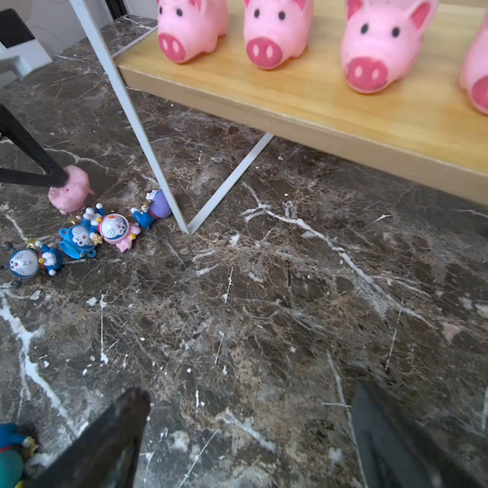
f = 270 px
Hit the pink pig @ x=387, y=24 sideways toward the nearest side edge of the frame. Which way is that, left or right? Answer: right
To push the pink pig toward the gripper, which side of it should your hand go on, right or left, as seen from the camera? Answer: right
